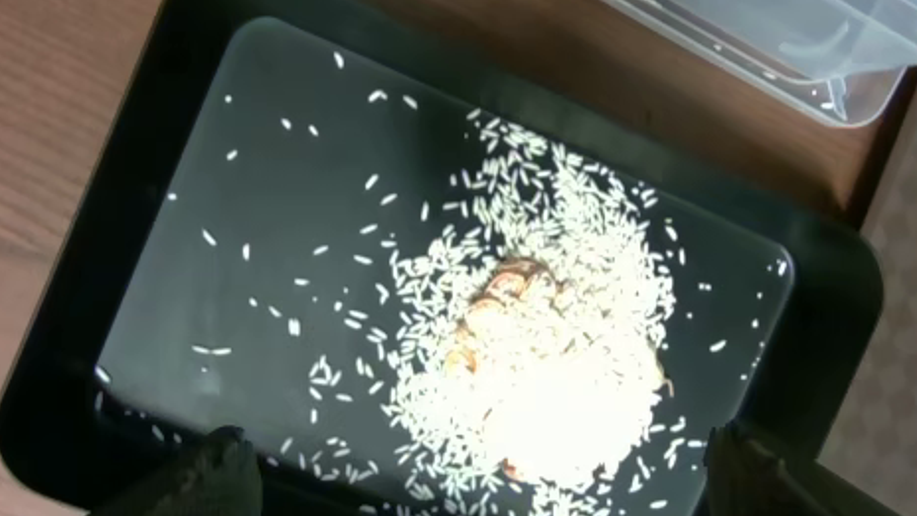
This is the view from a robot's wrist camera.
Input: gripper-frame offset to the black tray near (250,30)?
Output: 0.084 meters left, 0.034 meters up and 0.176 meters forward
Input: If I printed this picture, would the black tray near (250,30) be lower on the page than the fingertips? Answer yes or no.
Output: no
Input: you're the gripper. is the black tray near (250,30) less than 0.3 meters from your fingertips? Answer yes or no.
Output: yes
